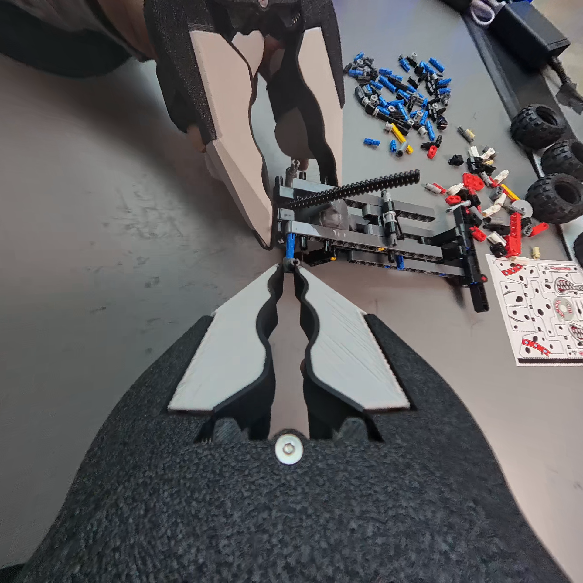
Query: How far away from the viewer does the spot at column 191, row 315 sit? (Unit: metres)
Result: 0.169 m.
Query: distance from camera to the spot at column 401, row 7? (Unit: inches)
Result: 13.8 in.
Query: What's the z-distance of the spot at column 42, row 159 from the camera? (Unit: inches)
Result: 7.0 in.
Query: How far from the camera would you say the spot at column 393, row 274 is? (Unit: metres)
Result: 0.214 m.
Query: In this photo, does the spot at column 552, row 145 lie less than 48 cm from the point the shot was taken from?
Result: Yep.
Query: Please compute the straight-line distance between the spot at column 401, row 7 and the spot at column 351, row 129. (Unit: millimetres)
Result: 273 mm.
